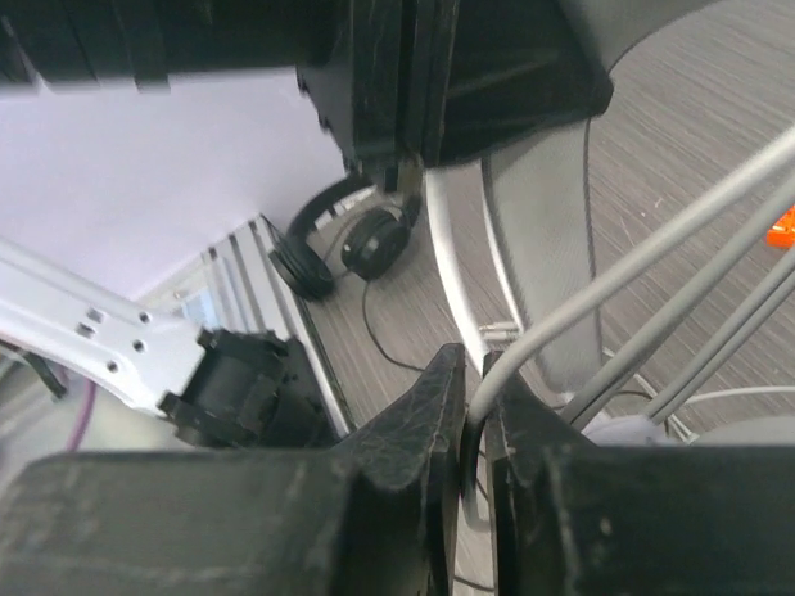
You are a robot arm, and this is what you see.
**Which way must you shift to be aligned with the black headphones at pixel x=378, y=239: left or right?**
Left!

**If I'm looking through this camera, how far away is the black headphones at pixel x=378, y=239?**
Approximately 51.2 centimetres.

